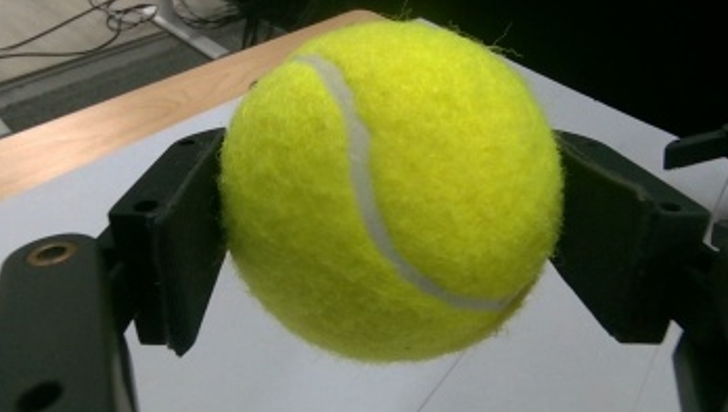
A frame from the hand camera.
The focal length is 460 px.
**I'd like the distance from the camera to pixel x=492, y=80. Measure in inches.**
The camera is 2.6 inches from pixel x=492, y=80.

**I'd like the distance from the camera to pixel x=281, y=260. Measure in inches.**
The camera is 2.6 inches from pixel x=281, y=260.

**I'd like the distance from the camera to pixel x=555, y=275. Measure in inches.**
The camera is 13.1 inches from pixel x=555, y=275.

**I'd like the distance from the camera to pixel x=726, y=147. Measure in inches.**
The camera is 13.4 inches from pixel x=726, y=147.

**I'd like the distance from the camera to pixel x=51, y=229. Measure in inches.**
The camera is 11.9 inches from pixel x=51, y=229.

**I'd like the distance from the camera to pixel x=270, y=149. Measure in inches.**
The camera is 2.5 inches from pixel x=270, y=149.

